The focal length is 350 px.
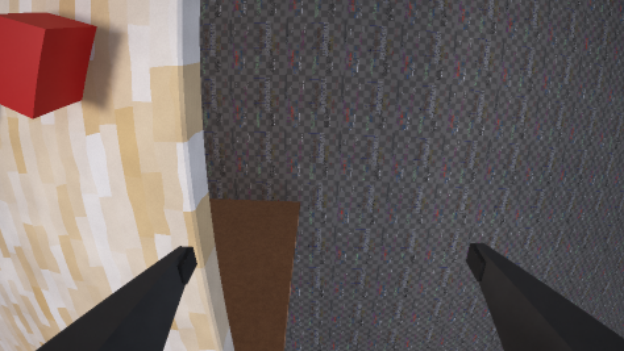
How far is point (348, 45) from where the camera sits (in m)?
0.974

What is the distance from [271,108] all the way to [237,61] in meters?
0.177

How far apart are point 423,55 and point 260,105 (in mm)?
511

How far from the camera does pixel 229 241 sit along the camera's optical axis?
93.2 cm

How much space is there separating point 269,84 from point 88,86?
0.890 metres

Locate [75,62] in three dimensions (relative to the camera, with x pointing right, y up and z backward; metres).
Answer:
(-0.120, 0.057, -0.146)

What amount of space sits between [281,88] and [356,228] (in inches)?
20.82

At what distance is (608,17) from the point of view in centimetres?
86.4

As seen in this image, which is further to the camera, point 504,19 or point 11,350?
point 504,19

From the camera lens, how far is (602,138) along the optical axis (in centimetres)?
103.6

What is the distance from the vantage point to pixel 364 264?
4.121 feet

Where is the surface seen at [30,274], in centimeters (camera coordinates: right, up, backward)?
(-22.9, -7.7, -21.7)

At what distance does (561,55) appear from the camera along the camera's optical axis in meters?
0.939

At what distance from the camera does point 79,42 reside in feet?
0.465

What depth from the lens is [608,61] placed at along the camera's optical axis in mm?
924
